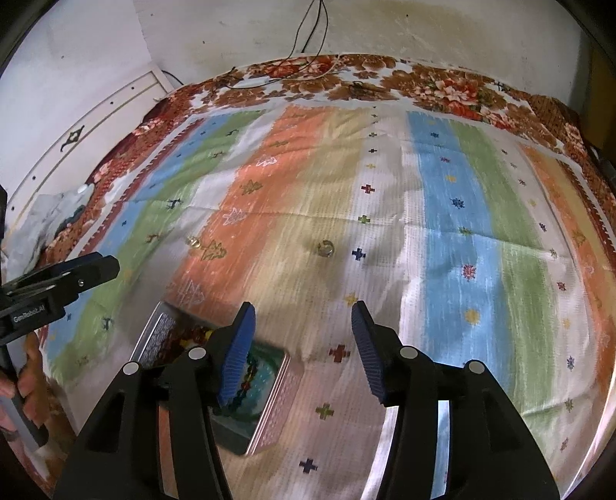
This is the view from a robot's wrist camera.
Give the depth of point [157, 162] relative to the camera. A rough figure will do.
Approximately 521 mm
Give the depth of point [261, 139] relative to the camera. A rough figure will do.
Approximately 474 mm
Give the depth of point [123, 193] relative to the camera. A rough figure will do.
Approximately 471 mm
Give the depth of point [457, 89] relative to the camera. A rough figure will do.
Approximately 526 mm
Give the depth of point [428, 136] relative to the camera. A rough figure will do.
Approximately 416 mm
